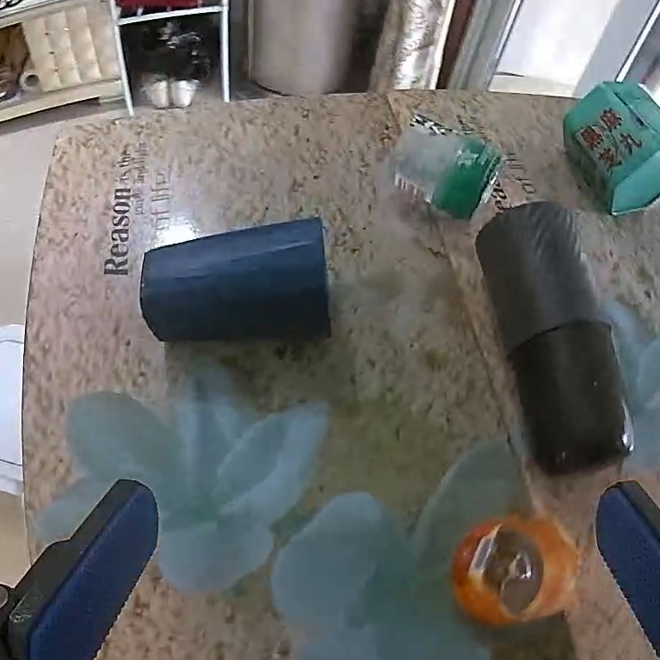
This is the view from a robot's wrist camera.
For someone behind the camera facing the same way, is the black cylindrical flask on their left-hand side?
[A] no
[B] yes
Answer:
[A] no
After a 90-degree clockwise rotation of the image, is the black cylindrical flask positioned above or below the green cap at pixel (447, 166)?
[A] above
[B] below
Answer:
[B] below
